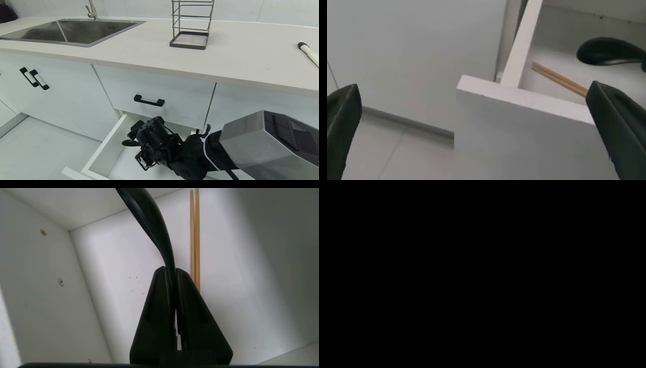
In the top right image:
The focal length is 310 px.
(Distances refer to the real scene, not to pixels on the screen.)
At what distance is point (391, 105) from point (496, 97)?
19.70 inches

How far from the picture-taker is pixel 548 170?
0.938 feet

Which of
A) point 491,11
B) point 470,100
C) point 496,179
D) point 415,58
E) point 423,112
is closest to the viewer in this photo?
point 470,100

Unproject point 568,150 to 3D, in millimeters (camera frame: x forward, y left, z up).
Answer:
(258, -65, -49)

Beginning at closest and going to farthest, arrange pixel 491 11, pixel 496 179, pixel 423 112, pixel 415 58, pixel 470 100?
pixel 470 100
pixel 496 179
pixel 491 11
pixel 415 58
pixel 423 112

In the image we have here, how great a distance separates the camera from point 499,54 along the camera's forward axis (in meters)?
0.52

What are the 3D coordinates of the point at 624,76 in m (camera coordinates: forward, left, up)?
(0.526, -0.218, 0.021)

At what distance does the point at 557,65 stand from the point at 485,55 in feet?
0.40

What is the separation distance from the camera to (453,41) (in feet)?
1.70

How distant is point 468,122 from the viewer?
0.27 metres

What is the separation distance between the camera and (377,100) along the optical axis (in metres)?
0.69

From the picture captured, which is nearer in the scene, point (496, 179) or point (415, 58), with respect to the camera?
point (496, 179)

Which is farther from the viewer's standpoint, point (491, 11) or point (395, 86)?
point (395, 86)

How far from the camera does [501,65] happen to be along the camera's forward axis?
1.755ft

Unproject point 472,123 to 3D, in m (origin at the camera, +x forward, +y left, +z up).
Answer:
(0.267, 0.014, -0.029)

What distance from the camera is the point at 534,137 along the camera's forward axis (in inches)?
10.20

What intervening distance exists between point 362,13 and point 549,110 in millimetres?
417

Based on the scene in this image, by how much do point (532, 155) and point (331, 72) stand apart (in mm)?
554

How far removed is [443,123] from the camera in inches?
26.62

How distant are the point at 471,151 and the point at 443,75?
300 mm

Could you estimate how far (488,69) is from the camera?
540mm

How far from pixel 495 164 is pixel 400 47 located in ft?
1.11
